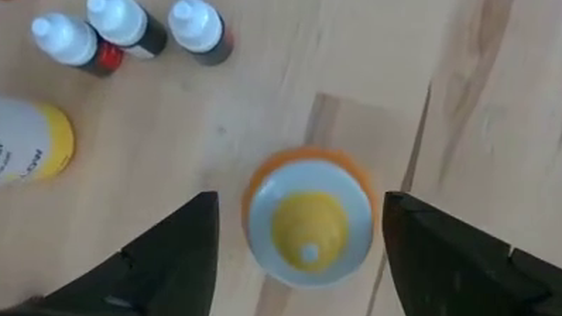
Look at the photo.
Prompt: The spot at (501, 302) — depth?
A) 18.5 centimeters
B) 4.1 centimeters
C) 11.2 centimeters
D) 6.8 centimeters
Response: D

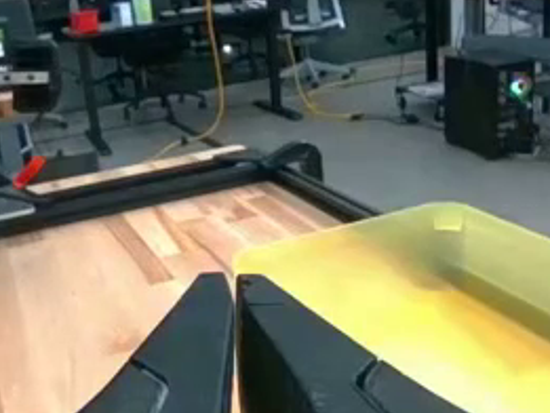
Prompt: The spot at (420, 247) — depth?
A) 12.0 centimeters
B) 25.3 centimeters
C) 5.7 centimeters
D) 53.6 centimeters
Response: D

